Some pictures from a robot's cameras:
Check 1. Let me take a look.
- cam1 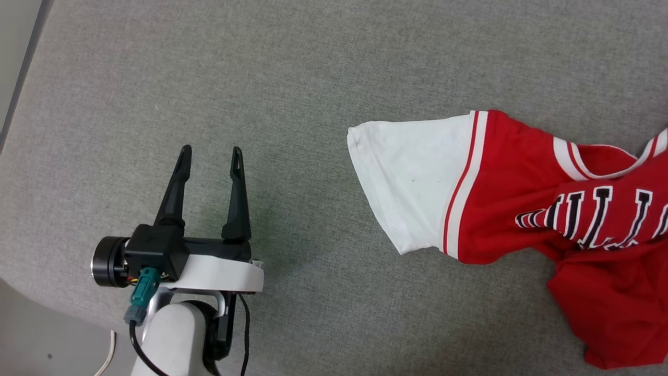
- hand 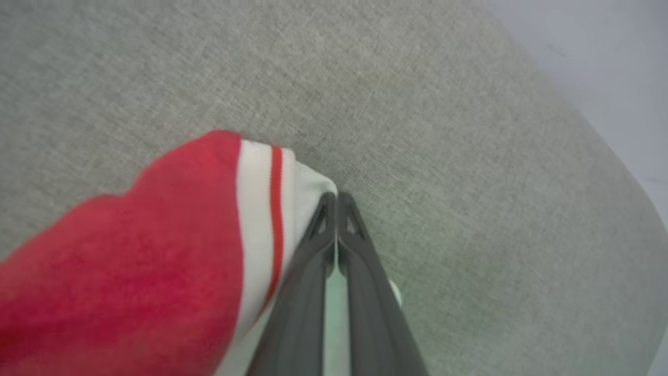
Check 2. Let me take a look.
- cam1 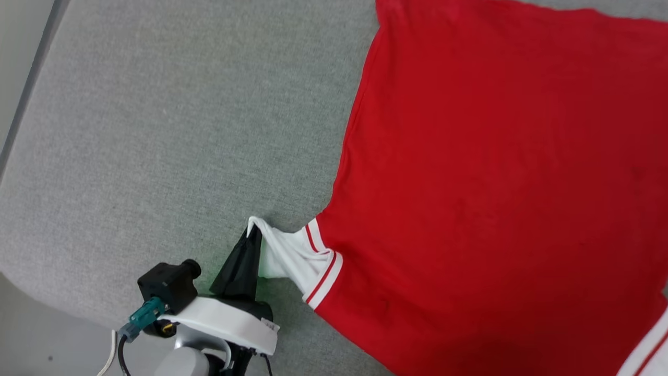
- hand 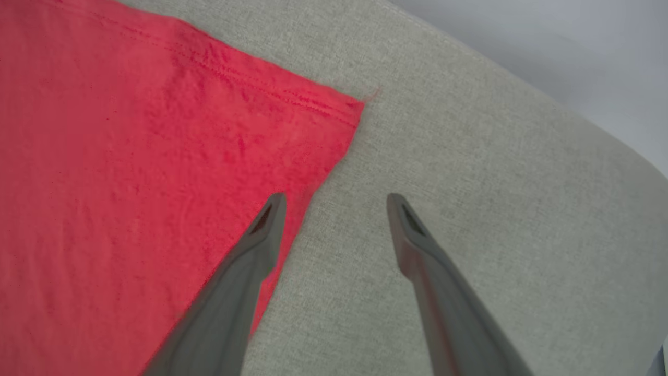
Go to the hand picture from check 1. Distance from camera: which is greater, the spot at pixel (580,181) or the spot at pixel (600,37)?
spot at pixel (600,37)

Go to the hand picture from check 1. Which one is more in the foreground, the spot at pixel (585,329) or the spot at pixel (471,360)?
spot at pixel (471,360)

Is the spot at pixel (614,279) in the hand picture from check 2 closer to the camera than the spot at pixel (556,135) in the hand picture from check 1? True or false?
false

